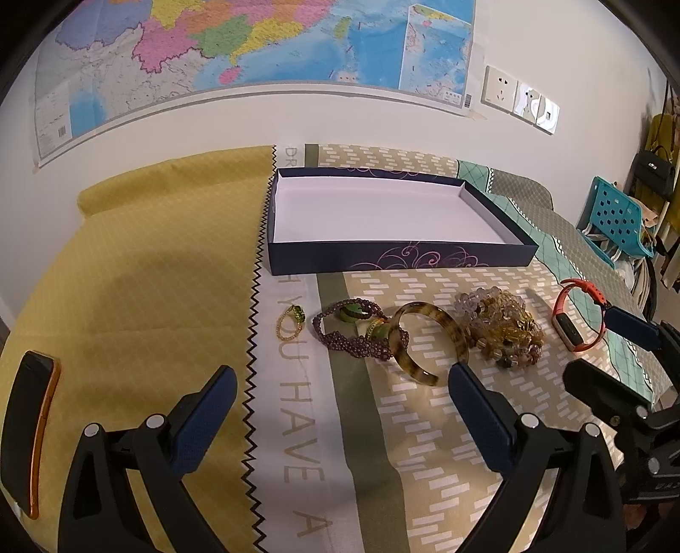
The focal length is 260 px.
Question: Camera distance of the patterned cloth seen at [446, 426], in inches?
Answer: The depth is 5.2 in.

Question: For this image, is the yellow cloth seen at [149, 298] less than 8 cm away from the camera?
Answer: No.

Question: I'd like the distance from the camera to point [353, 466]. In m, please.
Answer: Point [353, 466] sits about 0.113 m away.

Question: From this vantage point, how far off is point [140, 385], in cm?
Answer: Point [140, 385] sits about 12.7 cm away.

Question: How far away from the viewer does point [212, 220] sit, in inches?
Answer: Roughly 10.7 in.

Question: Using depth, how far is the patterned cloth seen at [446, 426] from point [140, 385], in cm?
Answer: My estimate is 19.6 cm.

